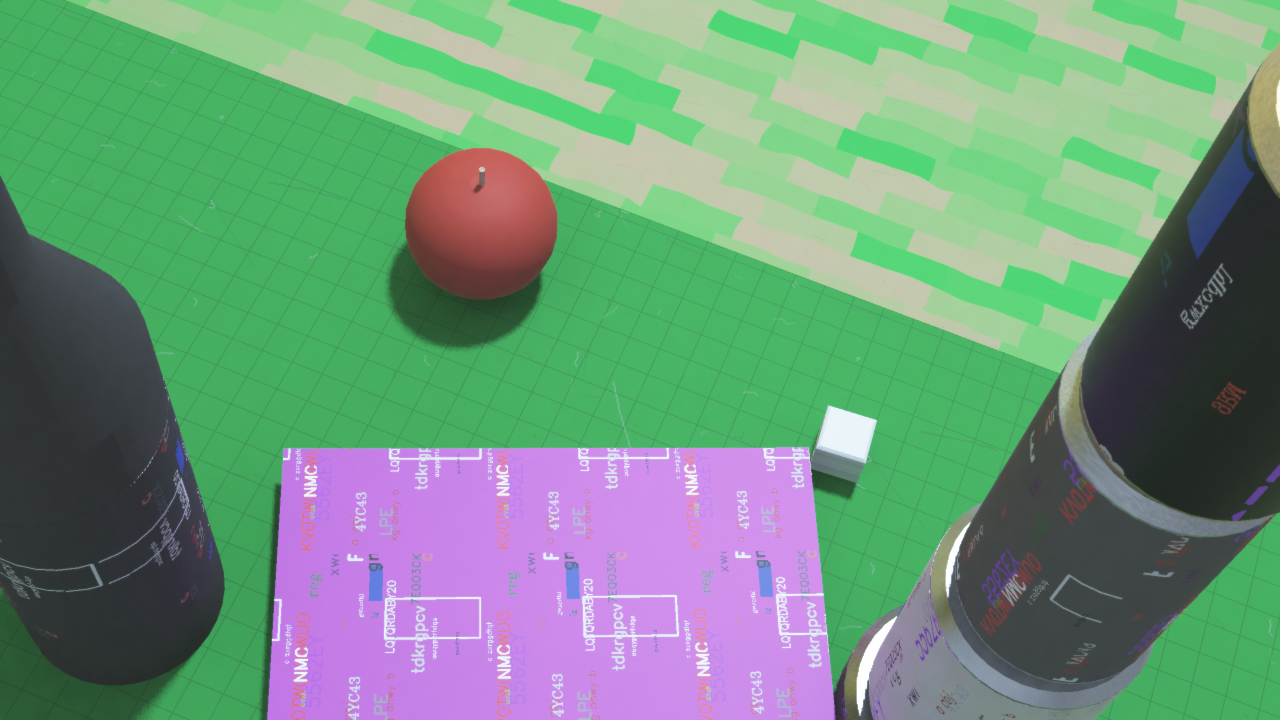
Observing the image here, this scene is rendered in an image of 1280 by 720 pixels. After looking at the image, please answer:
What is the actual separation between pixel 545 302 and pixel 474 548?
0.421 feet

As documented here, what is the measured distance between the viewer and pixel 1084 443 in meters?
0.454

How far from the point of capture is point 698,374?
2.493ft

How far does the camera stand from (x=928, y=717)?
599mm

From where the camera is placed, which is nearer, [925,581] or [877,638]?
[925,581]

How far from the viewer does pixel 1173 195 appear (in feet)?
5.845

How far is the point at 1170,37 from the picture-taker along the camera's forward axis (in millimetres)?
1883

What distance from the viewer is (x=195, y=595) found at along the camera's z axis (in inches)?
25.61

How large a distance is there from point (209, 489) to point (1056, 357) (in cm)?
111.8

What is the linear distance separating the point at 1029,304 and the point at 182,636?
1.185 metres

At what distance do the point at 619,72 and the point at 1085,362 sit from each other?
4.534ft

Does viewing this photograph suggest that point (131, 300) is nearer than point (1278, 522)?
Yes

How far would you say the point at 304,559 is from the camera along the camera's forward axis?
2.245 ft

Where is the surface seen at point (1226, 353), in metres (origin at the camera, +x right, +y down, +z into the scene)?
(0.128, -0.001, 0.386)

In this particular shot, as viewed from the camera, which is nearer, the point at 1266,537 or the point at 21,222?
the point at 21,222

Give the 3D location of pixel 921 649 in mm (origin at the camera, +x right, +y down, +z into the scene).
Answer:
(92, 95, 582)

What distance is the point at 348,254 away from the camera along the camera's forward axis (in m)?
0.775

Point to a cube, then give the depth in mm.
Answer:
[843, 444], 725 mm
